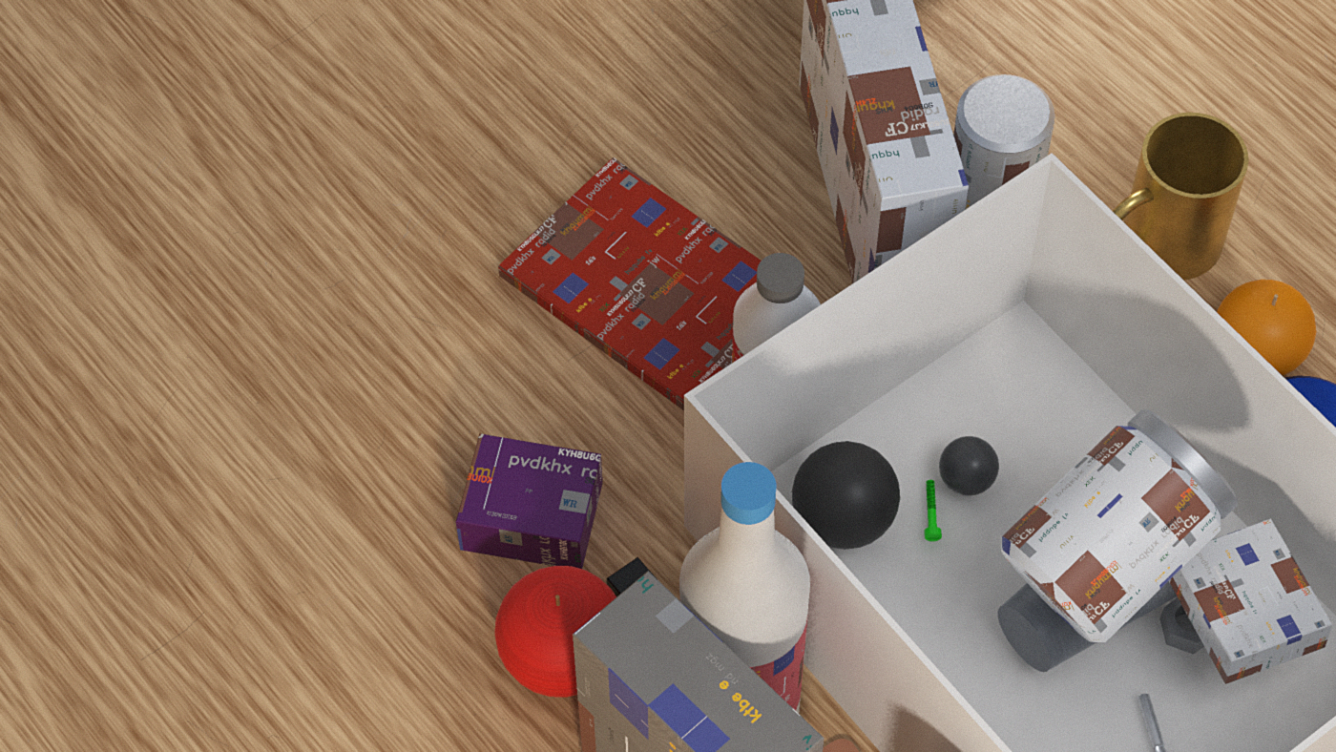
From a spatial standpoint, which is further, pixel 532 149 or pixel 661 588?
pixel 532 149

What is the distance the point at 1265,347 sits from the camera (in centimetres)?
181.2

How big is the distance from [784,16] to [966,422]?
1.222ft

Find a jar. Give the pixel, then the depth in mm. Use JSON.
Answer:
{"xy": [1119, 525], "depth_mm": 1613}

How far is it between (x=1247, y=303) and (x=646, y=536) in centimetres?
43.4

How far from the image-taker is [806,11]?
75.00 inches

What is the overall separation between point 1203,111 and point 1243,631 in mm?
477

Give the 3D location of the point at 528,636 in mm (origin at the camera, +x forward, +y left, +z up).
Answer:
(1683, 87, -162)

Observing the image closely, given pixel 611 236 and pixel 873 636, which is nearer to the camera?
pixel 873 636

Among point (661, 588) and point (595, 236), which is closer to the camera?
point (661, 588)

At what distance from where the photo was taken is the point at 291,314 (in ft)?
6.202

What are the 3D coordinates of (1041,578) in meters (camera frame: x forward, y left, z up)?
(1.617, -0.224, -0.121)

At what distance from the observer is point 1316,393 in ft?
5.945

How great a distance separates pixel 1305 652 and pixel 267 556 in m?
0.673

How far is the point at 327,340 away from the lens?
6.166 ft

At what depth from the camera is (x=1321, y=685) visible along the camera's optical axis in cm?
173.6

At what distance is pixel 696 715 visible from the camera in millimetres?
1520

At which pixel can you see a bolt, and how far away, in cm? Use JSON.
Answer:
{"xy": [932, 528], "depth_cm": 178.4}

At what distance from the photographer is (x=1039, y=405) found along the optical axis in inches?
72.66
